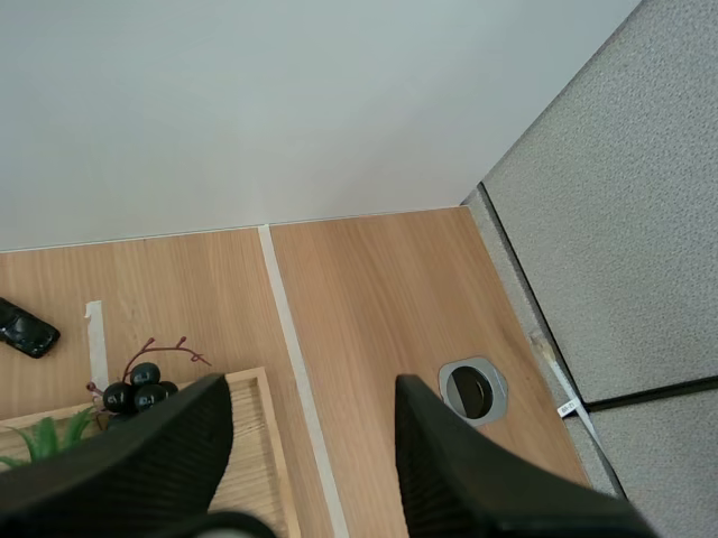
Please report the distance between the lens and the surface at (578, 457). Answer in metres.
0.463

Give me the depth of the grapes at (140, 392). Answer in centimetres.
29.9

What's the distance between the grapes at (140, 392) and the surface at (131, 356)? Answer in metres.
0.090

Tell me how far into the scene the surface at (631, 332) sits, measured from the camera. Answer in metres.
0.393

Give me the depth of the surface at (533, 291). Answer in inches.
19.8

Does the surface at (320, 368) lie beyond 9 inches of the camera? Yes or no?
yes

